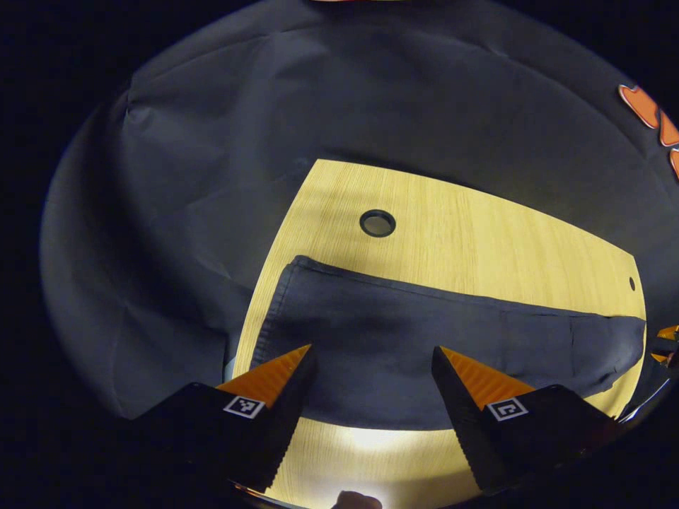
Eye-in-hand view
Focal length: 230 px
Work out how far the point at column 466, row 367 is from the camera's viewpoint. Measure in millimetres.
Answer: 101 mm
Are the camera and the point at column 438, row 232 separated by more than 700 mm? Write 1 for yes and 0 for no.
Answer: 0
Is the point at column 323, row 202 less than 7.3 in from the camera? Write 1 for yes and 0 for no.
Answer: 0
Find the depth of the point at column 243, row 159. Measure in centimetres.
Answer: 40.6 cm
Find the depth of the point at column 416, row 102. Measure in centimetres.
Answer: 25.4 cm
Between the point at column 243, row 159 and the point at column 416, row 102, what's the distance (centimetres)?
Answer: 34.8 cm
